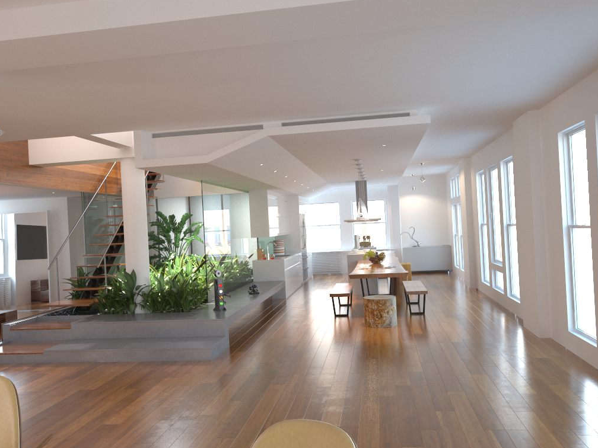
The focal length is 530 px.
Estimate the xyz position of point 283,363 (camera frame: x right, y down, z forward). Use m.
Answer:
(-0.17, 1.51, 5.70)

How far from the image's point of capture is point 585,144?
205 inches

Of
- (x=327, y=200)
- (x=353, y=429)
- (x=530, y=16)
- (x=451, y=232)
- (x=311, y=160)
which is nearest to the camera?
(x=530, y=16)

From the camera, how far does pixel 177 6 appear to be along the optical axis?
2839 mm

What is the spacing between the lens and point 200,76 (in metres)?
4.17

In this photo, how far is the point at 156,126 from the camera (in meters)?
6.02

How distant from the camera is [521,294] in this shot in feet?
24.5

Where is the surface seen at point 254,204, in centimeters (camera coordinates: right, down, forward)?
(-92, -41, 1095)

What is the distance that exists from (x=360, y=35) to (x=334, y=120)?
2594mm

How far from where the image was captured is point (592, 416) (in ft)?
12.4

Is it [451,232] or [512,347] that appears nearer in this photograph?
[512,347]

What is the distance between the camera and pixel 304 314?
344 inches

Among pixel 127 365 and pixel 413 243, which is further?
pixel 413 243

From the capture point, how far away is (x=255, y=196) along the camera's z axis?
35.9 ft

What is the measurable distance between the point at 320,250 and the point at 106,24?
13.3 meters

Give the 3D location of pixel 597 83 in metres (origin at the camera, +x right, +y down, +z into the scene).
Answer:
(2.60, -1.23, 4.60)

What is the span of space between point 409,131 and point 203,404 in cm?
379

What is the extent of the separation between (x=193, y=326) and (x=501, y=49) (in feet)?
15.5

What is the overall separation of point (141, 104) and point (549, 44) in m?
3.50

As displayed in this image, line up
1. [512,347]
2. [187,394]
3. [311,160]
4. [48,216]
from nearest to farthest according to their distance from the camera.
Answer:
[187,394]
[512,347]
[311,160]
[48,216]

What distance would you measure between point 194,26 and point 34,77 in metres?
1.76

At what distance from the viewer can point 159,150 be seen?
630 centimetres

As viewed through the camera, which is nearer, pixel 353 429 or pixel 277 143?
pixel 353 429
